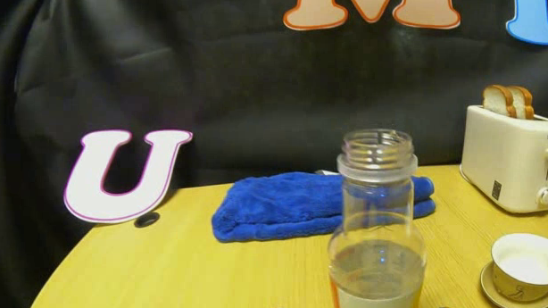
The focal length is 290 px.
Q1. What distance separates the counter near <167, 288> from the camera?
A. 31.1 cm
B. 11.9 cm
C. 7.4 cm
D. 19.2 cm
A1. A. 31.1 cm

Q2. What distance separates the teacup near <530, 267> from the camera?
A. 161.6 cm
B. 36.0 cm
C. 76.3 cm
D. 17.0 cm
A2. D. 17.0 cm

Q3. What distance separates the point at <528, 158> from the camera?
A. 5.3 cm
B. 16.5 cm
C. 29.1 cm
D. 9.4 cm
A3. C. 29.1 cm

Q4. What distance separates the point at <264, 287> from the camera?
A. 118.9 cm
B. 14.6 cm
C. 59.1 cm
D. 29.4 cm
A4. D. 29.4 cm

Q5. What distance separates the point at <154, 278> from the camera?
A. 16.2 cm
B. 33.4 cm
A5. B. 33.4 cm

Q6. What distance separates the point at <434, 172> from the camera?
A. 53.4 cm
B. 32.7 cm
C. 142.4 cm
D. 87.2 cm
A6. A. 53.4 cm

